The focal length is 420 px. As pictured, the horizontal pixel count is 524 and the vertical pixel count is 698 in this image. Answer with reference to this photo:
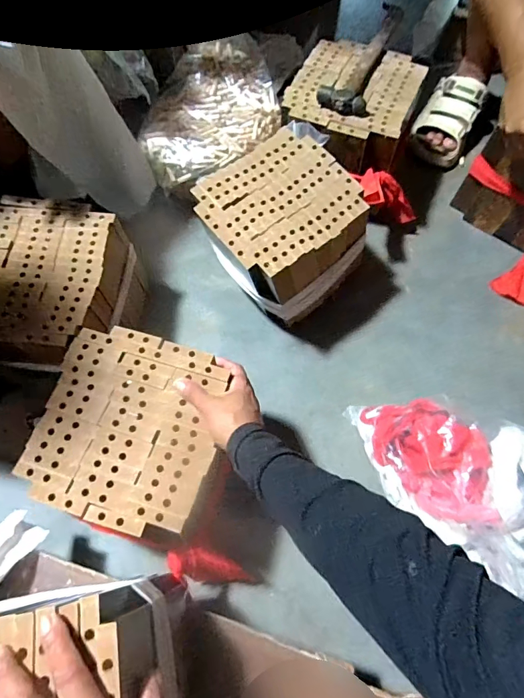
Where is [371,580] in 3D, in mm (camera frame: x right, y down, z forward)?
(81, 172, 304)

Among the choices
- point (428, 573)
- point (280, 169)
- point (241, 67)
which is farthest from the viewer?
point (241, 67)

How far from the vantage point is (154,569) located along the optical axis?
1.924 feet

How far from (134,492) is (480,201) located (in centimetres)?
75.6

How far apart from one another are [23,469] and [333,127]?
0.640 meters

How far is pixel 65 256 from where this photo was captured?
0.580 m

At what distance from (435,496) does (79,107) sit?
2.445 ft

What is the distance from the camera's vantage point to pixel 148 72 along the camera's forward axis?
2.202 feet

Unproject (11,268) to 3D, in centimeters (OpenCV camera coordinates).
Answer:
(-34.0, -10.9, 57.4)

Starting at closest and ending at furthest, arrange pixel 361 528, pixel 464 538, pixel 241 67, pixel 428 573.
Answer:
pixel 428 573 → pixel 361 528 → pixel 464 538 → pixel 241 67

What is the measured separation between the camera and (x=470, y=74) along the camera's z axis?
2.807ft

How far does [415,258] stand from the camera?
78.3 centimetres

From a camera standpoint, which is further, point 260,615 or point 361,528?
point 260,615

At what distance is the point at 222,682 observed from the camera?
441 mm

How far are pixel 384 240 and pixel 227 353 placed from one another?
372 millimetres

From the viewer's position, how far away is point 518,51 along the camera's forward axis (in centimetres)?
55.1

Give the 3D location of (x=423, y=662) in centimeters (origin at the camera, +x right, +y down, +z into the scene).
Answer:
(10.3, 20.0, 25.9)

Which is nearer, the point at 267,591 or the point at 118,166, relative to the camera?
the point at 267,591

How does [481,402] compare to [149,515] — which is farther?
[481,402]

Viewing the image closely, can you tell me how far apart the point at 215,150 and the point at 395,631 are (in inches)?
29.23

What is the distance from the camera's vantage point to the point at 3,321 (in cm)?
53.8

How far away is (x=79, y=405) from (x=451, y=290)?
2.051 feet

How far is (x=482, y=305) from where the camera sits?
0.724m
